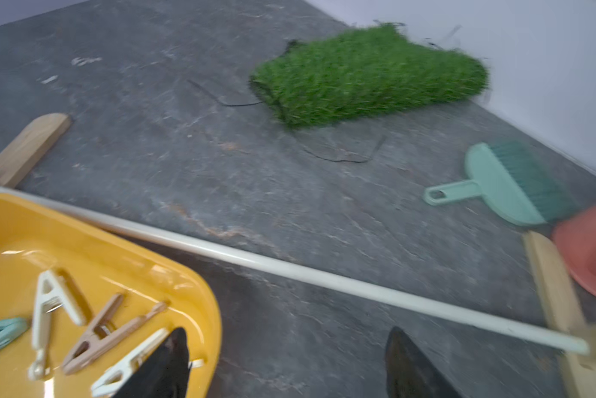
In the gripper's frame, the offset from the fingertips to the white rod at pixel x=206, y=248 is 0.077 m left, 0.089 m down and 0.157 m forward.
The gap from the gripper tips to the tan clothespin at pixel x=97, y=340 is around 0.211 m.
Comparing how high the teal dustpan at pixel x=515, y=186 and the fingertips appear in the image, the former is higher.
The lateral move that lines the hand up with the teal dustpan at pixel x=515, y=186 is 0.297 m right.
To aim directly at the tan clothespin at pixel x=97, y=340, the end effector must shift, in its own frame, down.
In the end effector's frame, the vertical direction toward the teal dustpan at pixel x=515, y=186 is down.
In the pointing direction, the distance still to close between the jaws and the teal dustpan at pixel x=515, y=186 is 0.273 m.
